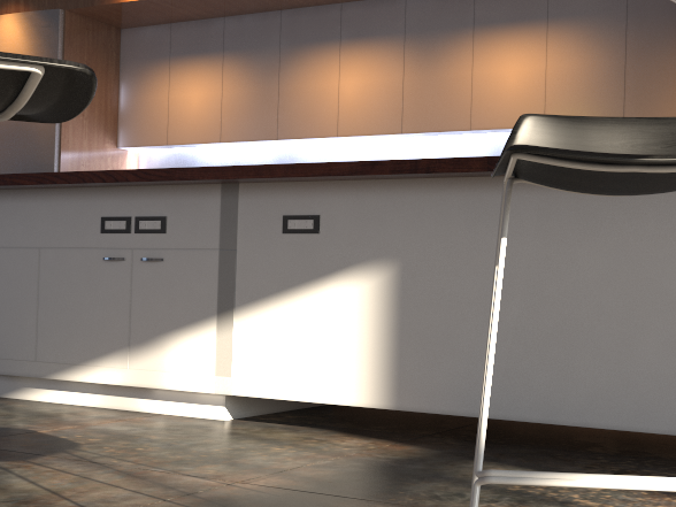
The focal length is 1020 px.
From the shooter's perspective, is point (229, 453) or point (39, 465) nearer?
point (39, 465)

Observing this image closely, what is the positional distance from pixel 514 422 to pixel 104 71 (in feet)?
15.9

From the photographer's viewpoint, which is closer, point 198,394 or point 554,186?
point 554,186

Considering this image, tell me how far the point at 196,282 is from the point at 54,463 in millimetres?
1186

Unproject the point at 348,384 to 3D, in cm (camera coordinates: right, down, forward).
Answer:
(4, 47, 361)

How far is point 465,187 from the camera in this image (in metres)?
3.41

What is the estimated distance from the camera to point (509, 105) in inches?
244

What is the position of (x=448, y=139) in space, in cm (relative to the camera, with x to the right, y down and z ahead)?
(73, -75, 666)

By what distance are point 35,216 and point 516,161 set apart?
3362mm

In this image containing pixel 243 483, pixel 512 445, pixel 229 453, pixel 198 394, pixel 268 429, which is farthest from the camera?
pixel 198 394

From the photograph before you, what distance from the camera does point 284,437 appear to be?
11.6 feet

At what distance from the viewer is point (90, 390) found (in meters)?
4.33

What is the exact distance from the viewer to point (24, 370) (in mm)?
4458

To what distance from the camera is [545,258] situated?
128 inches

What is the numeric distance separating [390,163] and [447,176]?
0.65ft

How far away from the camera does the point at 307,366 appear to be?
371cm

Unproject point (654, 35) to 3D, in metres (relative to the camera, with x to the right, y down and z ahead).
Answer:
(1.81, -1.25, 5.74)

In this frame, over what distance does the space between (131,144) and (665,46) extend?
3990mm

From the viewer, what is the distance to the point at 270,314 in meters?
3.80

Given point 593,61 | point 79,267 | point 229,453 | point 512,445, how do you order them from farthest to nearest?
point 593,61 → point 79,267 → point 512,445 → point 229,453

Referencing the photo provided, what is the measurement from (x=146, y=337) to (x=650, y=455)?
1999 millimetres

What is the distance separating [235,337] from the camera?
3.88 metres
